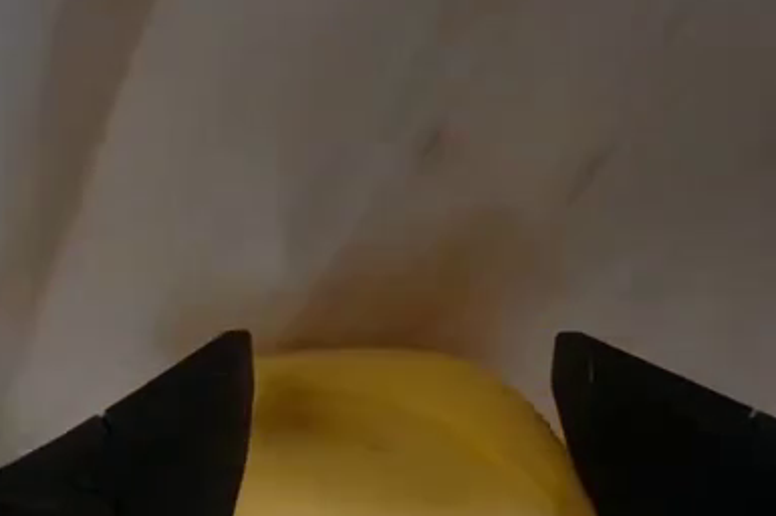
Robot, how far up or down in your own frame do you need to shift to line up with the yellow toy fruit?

0.5 inches down

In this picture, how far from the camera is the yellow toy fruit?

4.2 inches

